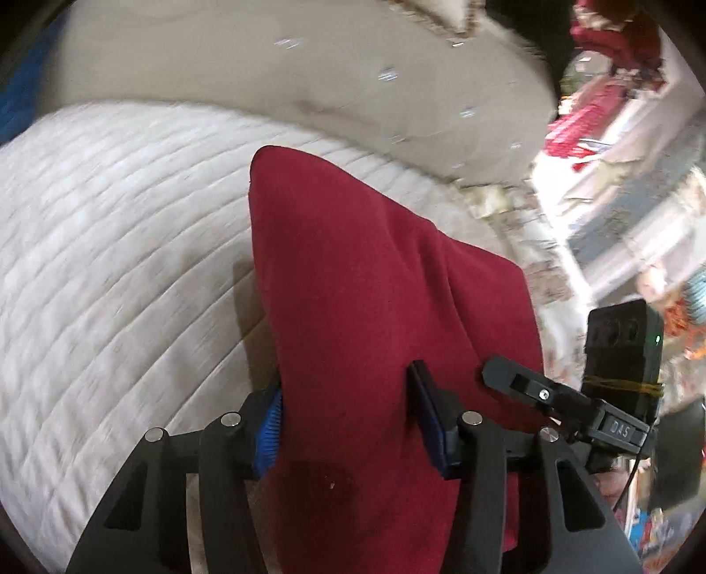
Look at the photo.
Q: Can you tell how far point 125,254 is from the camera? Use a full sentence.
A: The scene depth at point 125,254 is 15.9 centimetres.
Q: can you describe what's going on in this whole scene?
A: black gripper fingers are holding up a piece of dark red fabric over a white quilted surface, with a beige tufted panel behind it. on the right there's a second black device marked with a number, and the background beyond it is cluttered and blurry with some more red fabric.
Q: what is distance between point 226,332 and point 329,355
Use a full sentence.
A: Point 329,355 lies at a distance from point 226,332 of about 10.0 centimetres.
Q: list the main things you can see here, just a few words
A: dark red fabric, black grippers, white quilted surface, beige tufted panel, background clutter
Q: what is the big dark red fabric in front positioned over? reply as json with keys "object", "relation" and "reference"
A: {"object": "dark red fabric", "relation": "above", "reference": "white quilted surface"}
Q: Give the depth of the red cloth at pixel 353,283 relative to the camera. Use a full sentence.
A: The camera sees the red cloth at pixel 353,283 at a depth of 13.0 centimetres.
